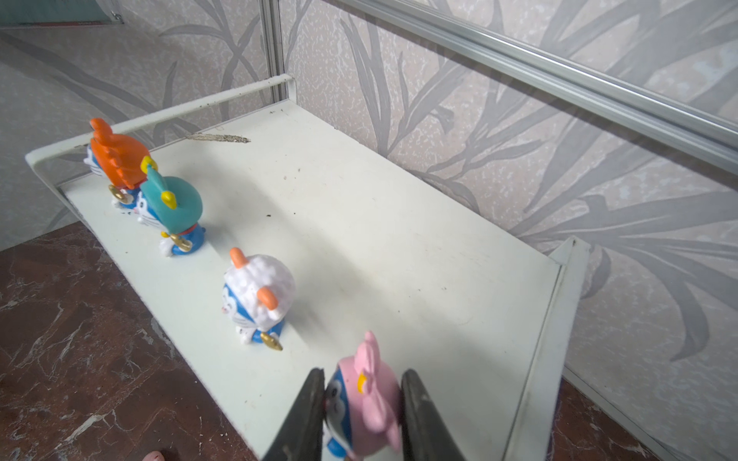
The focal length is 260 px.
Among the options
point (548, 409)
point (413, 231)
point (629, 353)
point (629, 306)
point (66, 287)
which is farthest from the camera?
point (66, 287)

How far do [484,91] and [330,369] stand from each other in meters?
0.428

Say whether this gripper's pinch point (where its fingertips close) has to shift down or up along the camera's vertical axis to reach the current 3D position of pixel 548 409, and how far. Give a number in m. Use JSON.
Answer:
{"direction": "down", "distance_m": 0.018}

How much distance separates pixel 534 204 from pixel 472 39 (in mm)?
250

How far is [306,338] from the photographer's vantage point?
134 mm

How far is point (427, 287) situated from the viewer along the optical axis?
0.527ft

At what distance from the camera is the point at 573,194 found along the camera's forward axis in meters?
0.376

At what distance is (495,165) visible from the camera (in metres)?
0.433

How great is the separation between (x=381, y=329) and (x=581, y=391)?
1.838 ft

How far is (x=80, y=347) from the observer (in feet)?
1.348

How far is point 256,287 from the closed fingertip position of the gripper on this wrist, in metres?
0.050

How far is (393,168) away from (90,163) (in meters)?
0.199

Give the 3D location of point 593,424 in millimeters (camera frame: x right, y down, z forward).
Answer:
(391, 300, 433)

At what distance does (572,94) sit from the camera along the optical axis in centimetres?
29.7

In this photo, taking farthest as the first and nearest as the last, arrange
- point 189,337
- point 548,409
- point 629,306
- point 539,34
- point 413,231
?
point 629,306 > point 539,34 > point 413,231 > point 189,337 > point 548,409

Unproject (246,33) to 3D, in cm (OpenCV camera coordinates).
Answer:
(-27.4, -45.1, 62.8)

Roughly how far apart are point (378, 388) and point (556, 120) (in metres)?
0.419

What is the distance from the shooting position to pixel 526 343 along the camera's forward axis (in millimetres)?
146

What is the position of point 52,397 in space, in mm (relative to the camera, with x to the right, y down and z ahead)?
(-438, 221, 369)

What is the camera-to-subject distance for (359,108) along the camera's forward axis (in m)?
0.588

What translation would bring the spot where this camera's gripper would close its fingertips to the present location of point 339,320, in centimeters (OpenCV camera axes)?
(-1.0, -0.6, 4.6)

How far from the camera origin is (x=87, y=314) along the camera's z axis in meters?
0.442

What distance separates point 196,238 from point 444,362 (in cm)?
15.3

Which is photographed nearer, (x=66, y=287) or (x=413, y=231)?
(x=413, y=231)

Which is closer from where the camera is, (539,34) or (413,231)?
(413,231)

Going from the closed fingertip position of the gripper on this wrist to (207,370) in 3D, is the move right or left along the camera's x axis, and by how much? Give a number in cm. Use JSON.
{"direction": "left", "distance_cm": 6.9}

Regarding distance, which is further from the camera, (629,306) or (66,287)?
(66,287)
